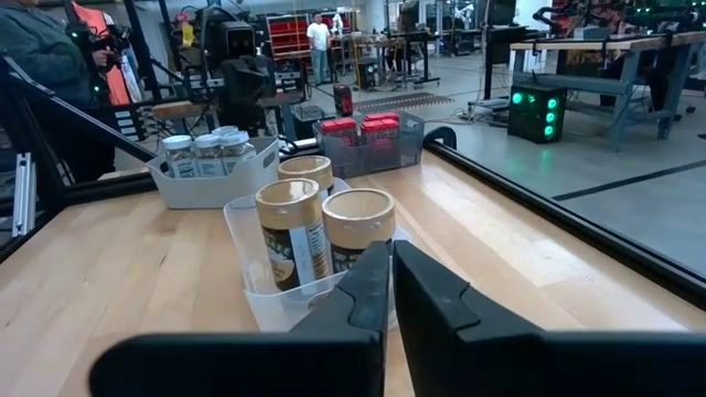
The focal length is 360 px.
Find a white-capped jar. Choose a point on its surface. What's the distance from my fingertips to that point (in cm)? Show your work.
Where the fingertips would meet: at (388, 261), depth: about 10.9 cm
White-capped jar: at (238, 150), depth: about 57.5 cm
Ahead = object depth - fingertip depth = 57.5 - 10.9 = 46.6 cm
Right of the fingertips: about -19.4 cm
Down from the fingertips: about -9.9 cm
Distance = sqrt(ahead^2 + right^2 + down^2) = sqrt(46.6^2 + (-19.4)^2 + (-9.9)^2) = 51.4 cm
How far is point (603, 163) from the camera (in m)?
2.884
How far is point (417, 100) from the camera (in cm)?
507.6
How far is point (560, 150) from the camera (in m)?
3.247
